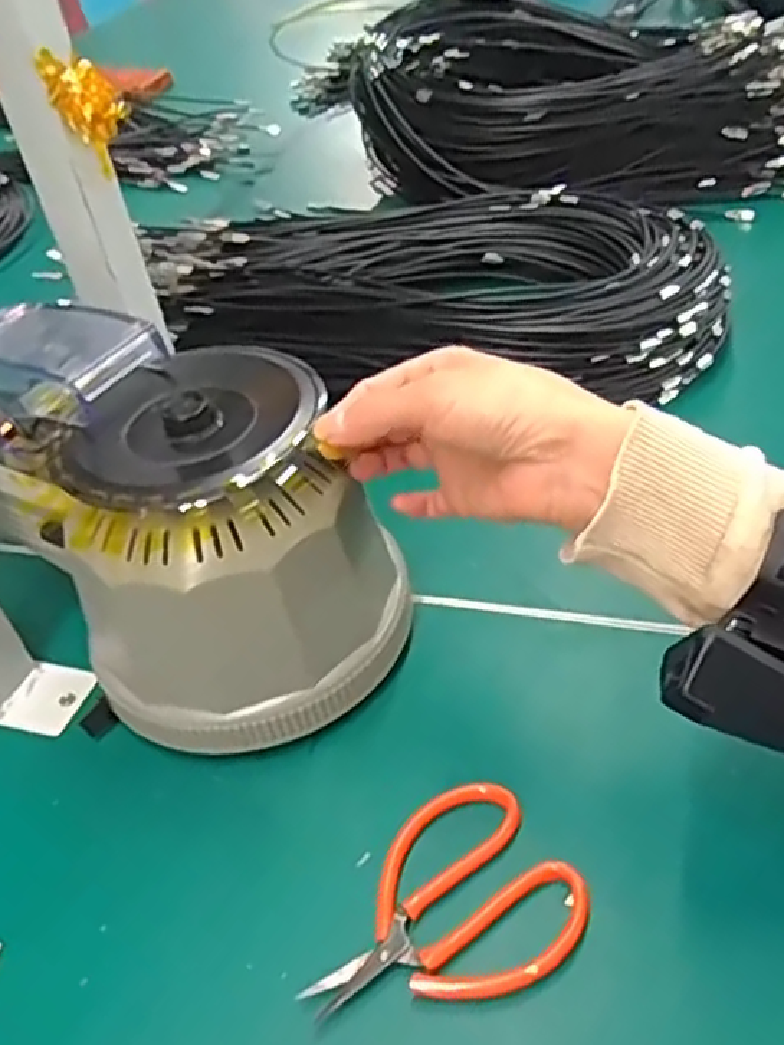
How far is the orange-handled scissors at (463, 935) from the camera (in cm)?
36.0
